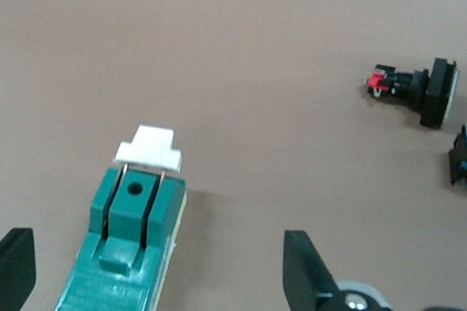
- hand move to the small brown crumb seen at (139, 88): not found
- the switch seen at (121, 266) vertical offset from gripper line, end-effector frame: down by 3 cm
